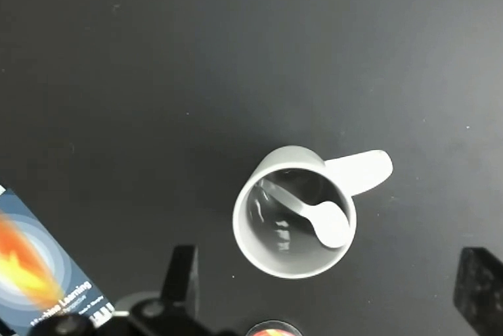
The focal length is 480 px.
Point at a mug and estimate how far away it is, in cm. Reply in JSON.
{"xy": [276, 239], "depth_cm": 40.3}
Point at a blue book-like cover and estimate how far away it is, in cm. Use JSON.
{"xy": [4, 256], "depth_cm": 76.5}
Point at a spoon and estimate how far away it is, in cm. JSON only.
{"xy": [326, 216], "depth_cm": 35.0}
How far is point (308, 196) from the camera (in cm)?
45.4
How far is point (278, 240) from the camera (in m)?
0.401
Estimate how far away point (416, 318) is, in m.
0.481
